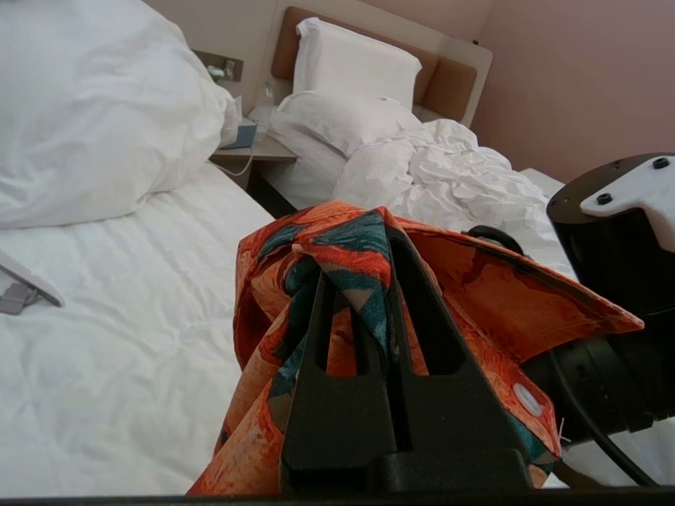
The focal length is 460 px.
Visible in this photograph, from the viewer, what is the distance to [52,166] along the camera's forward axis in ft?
2.540

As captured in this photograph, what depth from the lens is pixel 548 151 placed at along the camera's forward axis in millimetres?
2270

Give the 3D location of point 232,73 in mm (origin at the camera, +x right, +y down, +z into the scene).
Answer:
(-450, -767, 1948)

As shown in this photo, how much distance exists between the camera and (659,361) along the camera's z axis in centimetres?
22.7

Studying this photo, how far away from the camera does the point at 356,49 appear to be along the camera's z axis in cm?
190.0

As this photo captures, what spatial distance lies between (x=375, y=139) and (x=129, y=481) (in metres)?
1.292

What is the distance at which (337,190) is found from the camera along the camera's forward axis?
1.460 metres

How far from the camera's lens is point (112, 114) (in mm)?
857

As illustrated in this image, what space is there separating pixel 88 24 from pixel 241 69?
1153 mm

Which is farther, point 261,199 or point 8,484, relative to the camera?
point 261,199

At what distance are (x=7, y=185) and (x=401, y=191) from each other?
94.4 centimetres

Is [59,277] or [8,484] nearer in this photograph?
[8,484]

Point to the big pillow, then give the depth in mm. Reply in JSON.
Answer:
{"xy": [51, 106], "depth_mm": 770}

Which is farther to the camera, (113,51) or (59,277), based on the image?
(113,51)

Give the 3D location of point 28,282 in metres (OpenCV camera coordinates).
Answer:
(-0.447, 0.043, 0.645)

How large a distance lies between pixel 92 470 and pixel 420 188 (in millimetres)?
1087

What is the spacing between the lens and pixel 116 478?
0.465 m

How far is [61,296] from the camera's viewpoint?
65.7cm
